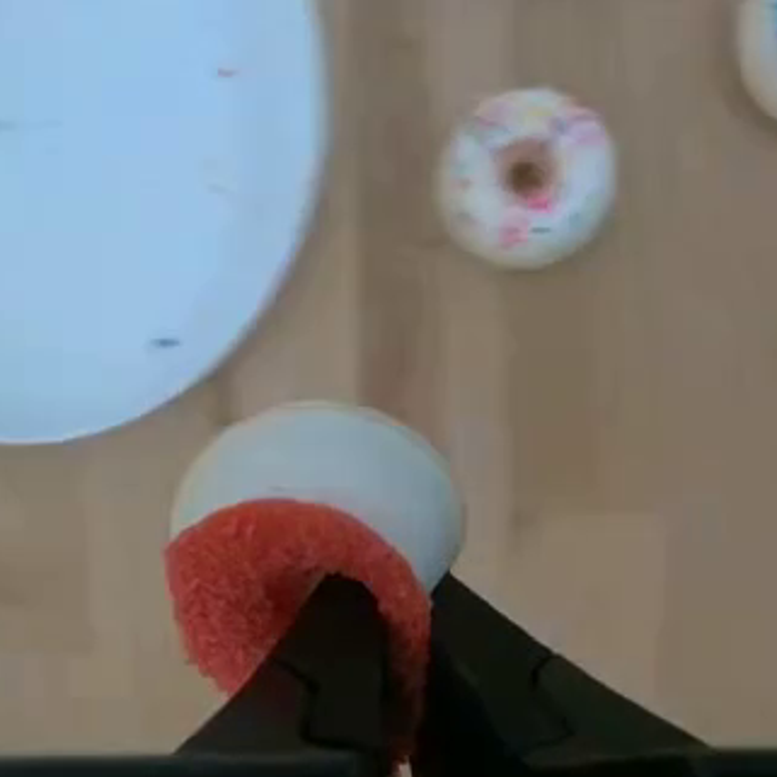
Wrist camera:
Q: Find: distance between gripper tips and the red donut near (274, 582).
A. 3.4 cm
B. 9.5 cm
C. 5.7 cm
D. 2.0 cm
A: D
